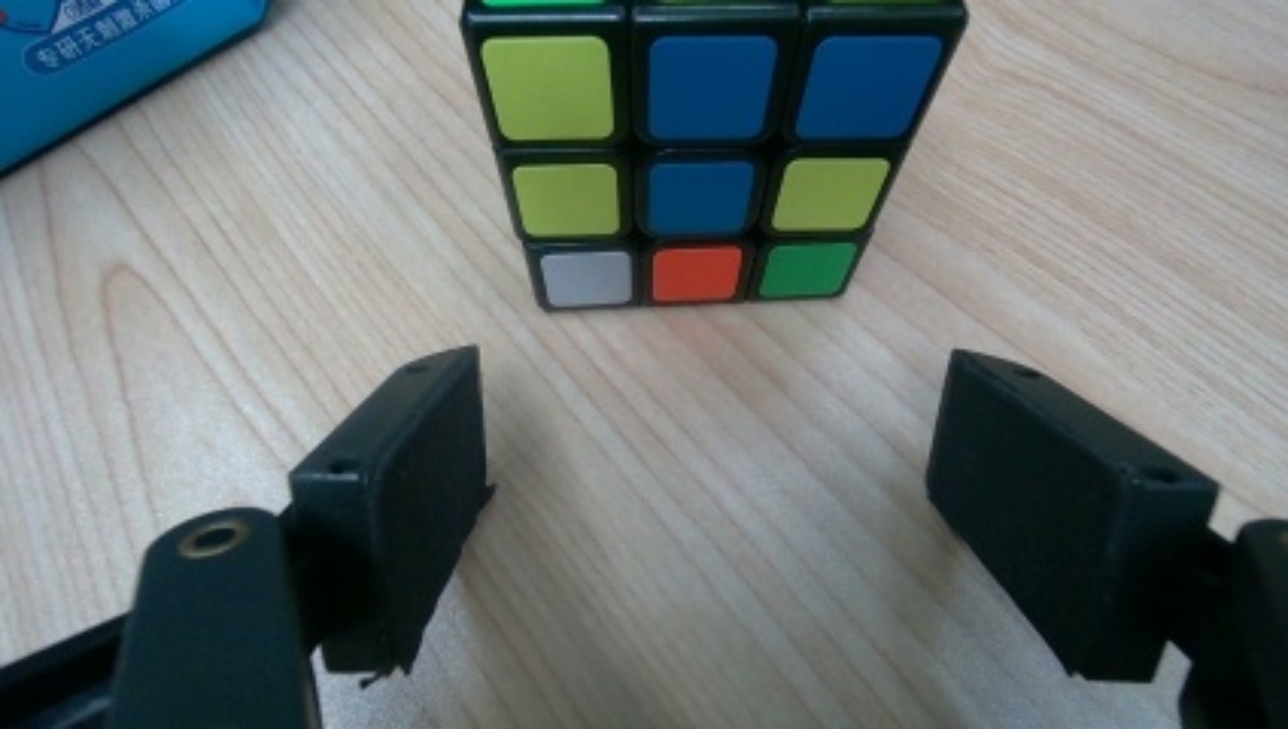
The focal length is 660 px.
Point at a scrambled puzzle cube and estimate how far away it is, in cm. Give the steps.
Location: (703, 123)
Endpoints: (496, 154), (903, 154)
Span in pixels = 903 - 496 = 407 px
Actual span ≈ 5.0 cm
Distance = focal length × actual span / span in pixels = 660 × 5.0 / 407 = 8.1 cm
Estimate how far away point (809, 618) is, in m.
0.094
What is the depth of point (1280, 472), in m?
0.104
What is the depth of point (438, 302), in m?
0.120
